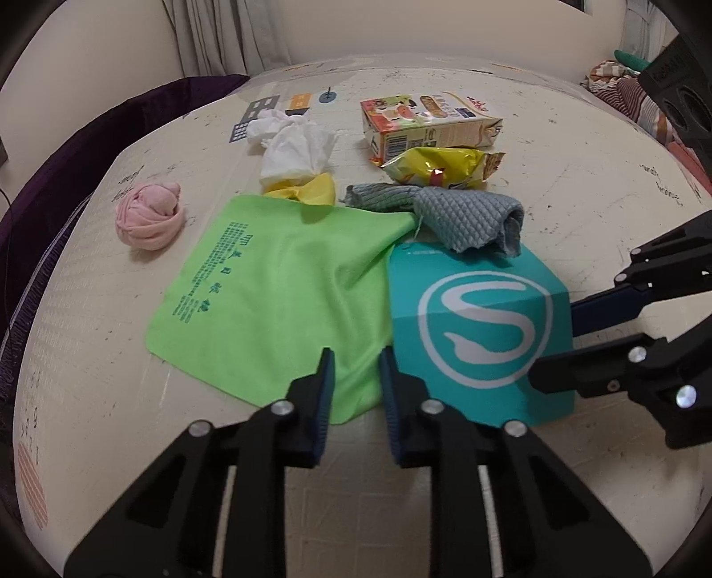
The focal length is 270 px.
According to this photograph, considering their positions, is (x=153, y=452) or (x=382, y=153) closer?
(x=153, y=452)

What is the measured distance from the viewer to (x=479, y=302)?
0.391 feet

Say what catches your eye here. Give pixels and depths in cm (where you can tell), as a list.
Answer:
- grey cloth [467,214]: 13.6 cm
- green cloth [285,285]: 15.7 cm
- purple cushion [67,169]
- yellow snack bag [441,167]: 15.5 cm
- cream play mat [134,400]: 12.0 cm
- milk carton [427,120]: 18.7 cm

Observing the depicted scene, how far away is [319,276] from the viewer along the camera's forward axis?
0.16 meters

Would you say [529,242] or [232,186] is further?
[232,186]

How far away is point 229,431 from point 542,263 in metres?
0.17

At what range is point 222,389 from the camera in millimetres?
124

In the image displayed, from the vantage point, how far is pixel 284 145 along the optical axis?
210 mm

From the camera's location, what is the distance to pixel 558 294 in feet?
0.36

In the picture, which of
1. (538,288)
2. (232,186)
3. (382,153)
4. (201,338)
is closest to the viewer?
(538,288)

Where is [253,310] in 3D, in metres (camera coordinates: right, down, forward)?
(-0.060, 0.012, 0.150)

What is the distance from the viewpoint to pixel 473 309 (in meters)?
0.12

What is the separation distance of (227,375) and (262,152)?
0.24 meters

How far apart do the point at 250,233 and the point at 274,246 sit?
1.11 inches

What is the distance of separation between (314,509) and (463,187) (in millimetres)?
201

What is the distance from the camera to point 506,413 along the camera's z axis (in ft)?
0.34

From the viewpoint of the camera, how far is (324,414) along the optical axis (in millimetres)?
87

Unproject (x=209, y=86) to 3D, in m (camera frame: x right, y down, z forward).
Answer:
(-0.474, -0.648, 0.597)
